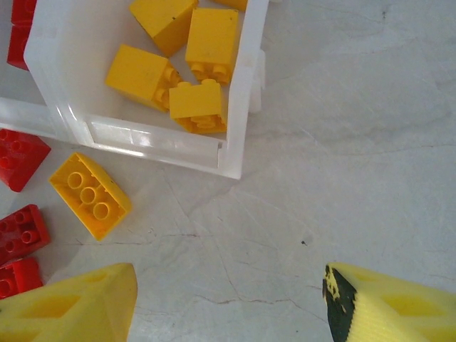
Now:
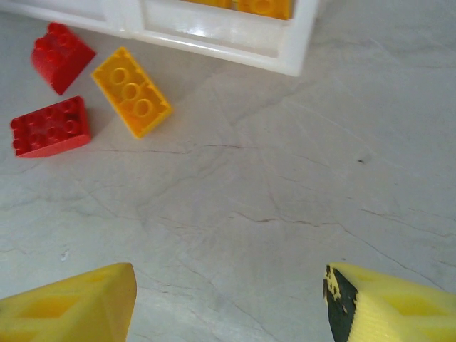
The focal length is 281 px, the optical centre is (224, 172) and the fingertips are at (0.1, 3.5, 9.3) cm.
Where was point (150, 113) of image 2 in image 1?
[108, 216]
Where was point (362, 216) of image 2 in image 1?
[308, 291]
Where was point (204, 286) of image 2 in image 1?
out of view
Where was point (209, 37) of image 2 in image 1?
[155, 148]
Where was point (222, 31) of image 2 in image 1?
[166, 146]
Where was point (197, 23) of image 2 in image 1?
[142, 139]
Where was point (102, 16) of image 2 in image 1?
[51, 129]
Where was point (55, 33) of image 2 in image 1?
[7, 140]
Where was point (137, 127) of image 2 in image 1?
[98, 231]
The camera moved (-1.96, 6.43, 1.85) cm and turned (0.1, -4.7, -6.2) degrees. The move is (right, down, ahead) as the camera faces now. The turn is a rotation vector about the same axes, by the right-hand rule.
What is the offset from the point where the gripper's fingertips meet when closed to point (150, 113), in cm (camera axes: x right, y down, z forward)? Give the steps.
Match in image 1: (108, 216)
Lens distortion: small
Without the rotation = (108, 216) rotated by (-0.1, 4.7, 6.2) degrees = (130, 204)
Shift in y = 204 − 113 = 91 px
Pixels from centre = 204 − 172 = 32 px
Depth = (focal length × move down − pixels from centre × move ahead) / shift = (281 × 6.43 − 32 × 1.85) / 91 = (1806.83 − 59.2) / 91 = 1747.63 / 91 = 19.2 cm
Right of the camera = (x − centre x) × depth / focal length = (150 − 224) × 19.2 / 281 = -5.1 cm
Down from the camera = (y − centre y) × depth / focal length = (113 − 172) × 19.2 / 281 = -4.0 cm
From the fingertips = (right, down, depth) − fingertips = (-5.1, -4.0, 19.2) − (0.1, 3.5, 9.3) = (-5.2, -7.5, 9.9) cm
Would the fingertips close on that exact spot? no
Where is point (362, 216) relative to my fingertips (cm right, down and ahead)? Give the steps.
Match in image 1: (308, 291)
Lens distortion: small
Without the rotation = (308, 291) rotated by (-0.1, 4.7, 6.2) degrees = (320, 305)
Shift in y = 305 − 216 = 89 px
Pixels from centre = 305 − 172 = 133 px
Depth = (focal length × move down − pixels from centre × move ahead) / shift = (281 × 6.43 − 133 × 1.85) / 89 = (1806.83 − 246.05) / 89 = 1560.78 / 89 = 17.5 cm
Right of the camera = (x − centre x) × depth / focal length = (362 − 224) × 17.5 / 281 = 8.6 cm
Down from the camera = (y − centre y) × depth / focal length = (216 − 172) × 17.5 / 281 = 2.7 cm
From the fingertips = (right, down, depth) − fingertips = (8.6, 2.7, 17.5) − (0.1, 3.5, 9.3) = (8.5, -0.8, 8.2) cm
Would the fingertips close on that exact spot? no
